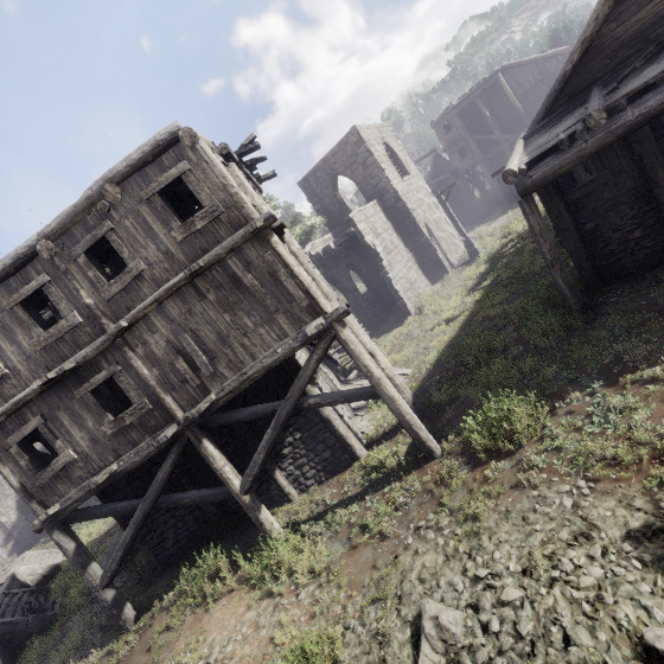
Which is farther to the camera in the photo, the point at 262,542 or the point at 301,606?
the point at 262,542

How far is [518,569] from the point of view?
587cm

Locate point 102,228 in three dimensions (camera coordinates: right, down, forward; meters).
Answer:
(-5.49, -2.50, 9.16)

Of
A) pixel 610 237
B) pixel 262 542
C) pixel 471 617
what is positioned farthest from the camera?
pixel 610 237

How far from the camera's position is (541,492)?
6848 millimetres

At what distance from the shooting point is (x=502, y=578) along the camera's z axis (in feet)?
19.6

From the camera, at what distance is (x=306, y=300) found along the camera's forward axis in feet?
30.8

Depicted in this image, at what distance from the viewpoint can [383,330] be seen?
2312 centimetres

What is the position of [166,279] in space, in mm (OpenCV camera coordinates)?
(-4052, -1310, 9370)

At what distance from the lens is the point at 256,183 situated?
47.1 ft

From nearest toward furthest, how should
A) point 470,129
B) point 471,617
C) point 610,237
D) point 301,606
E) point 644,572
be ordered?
1. point 644,572
2. point 471,617
3. point 301,606
4. point 610,237
5. point 470,129

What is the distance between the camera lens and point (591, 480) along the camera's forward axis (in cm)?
642

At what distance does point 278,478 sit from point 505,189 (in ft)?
121

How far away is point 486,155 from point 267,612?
38.5 metres

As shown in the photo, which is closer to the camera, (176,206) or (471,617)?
(471,617)

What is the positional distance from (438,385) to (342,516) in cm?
546

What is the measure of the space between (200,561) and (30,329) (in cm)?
747

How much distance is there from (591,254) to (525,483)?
28.3 ft

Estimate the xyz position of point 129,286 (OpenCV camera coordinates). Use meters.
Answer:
(-4.97, -1.14, 9.43)

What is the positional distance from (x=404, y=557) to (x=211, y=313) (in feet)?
22.6

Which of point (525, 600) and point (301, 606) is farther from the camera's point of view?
point (301, 606)

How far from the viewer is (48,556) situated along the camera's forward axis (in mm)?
23598

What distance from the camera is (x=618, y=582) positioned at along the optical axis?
194 inches
